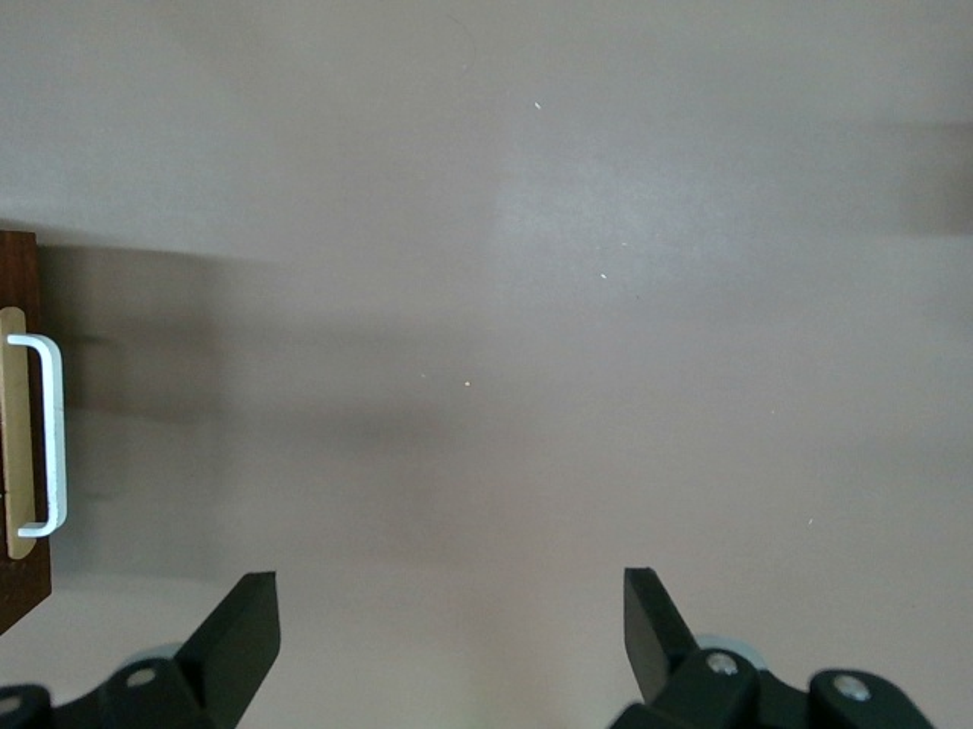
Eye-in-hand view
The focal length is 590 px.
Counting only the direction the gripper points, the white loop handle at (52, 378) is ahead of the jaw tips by 30 cm.
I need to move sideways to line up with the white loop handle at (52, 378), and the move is 33 cm to the left.
